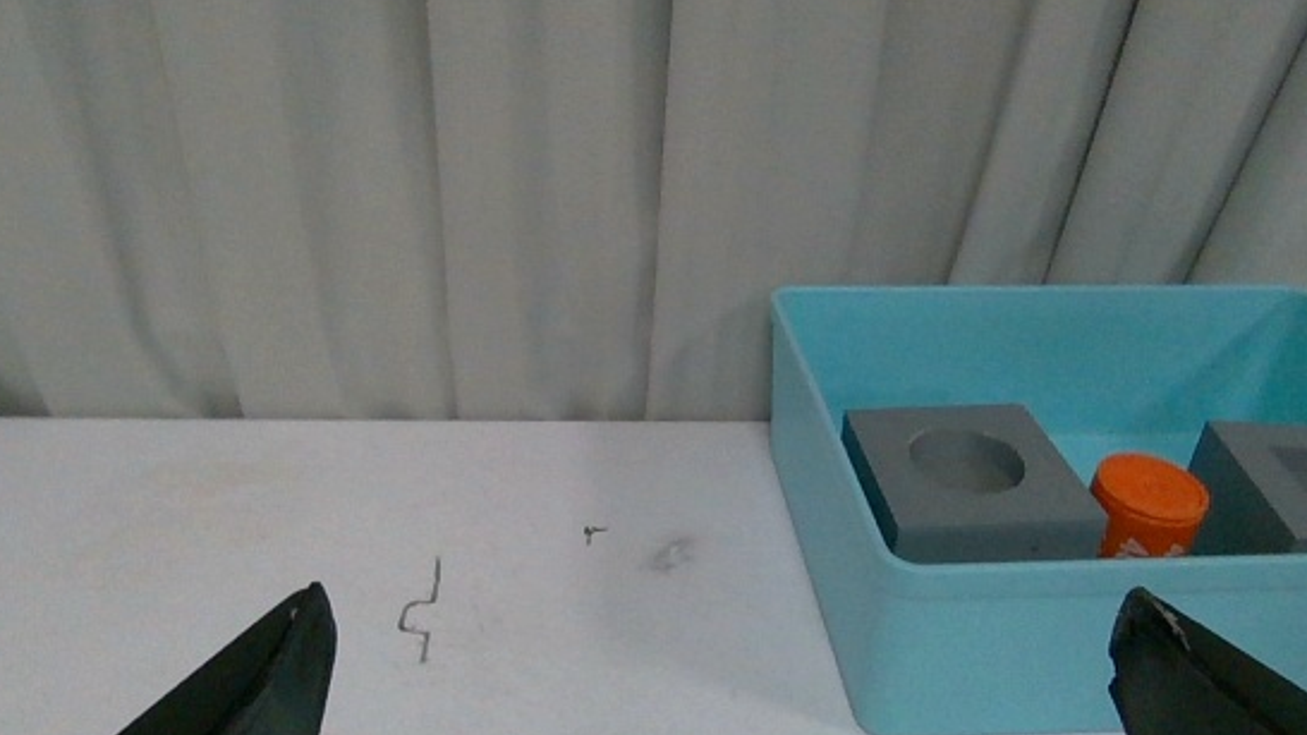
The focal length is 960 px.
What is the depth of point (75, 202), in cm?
49.4
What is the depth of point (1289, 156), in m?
0.506
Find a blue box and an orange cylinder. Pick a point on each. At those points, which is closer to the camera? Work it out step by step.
Blue box: at (949, 647), depth ≈ 35.8 cm
Orange cylinder: at (1152, 501), depth ≈ 40.0 cm
Comparison: 35.8 < 40.0
Closer: blue box
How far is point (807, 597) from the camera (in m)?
0.469
